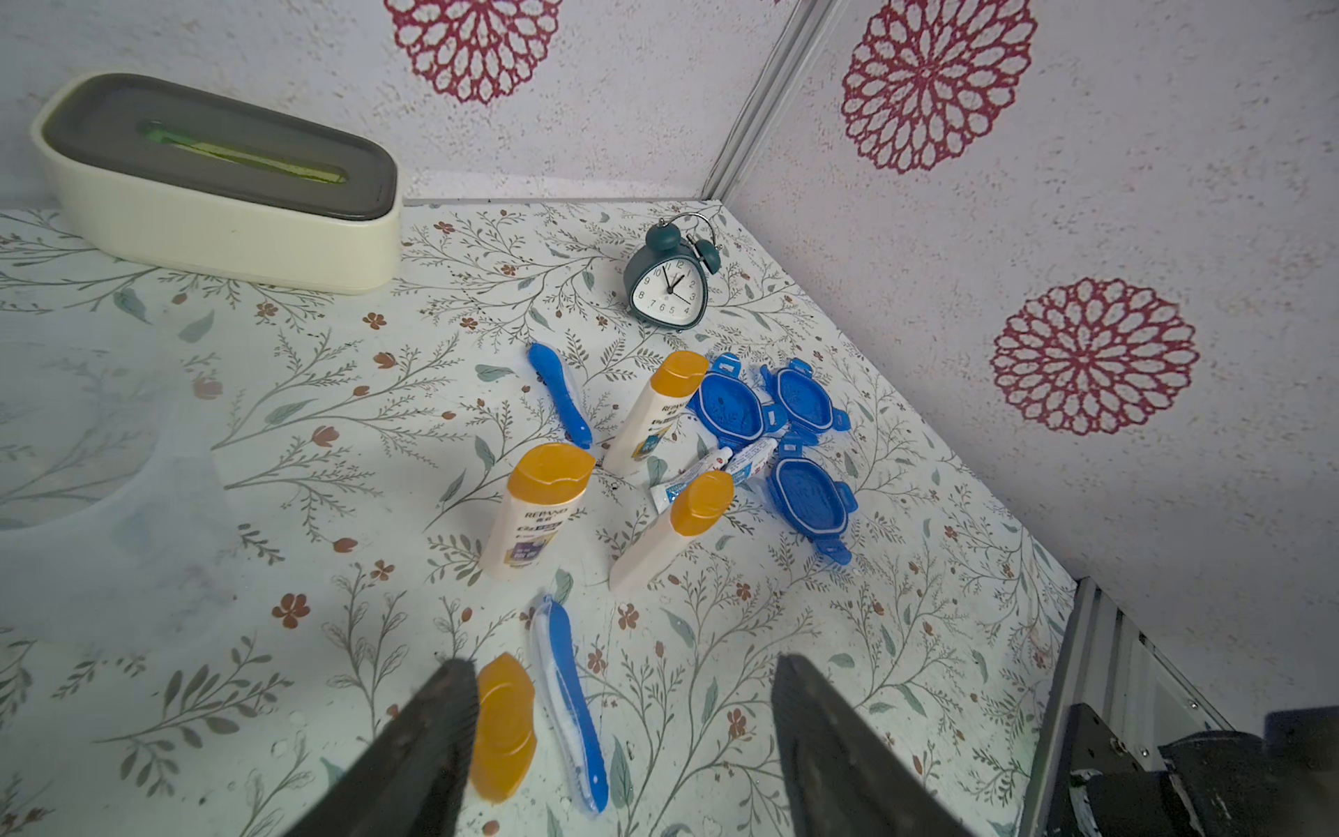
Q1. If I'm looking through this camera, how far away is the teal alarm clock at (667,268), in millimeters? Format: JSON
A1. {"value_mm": 471}

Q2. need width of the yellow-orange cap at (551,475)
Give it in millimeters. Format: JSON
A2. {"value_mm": 34}

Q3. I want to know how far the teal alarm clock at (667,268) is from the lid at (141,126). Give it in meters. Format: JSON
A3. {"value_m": 0.39}

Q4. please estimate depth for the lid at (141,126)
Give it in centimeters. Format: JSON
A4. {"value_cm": 30}

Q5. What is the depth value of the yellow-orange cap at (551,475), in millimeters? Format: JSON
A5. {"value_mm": 228}

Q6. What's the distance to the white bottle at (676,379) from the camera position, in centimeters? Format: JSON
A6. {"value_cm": 31}

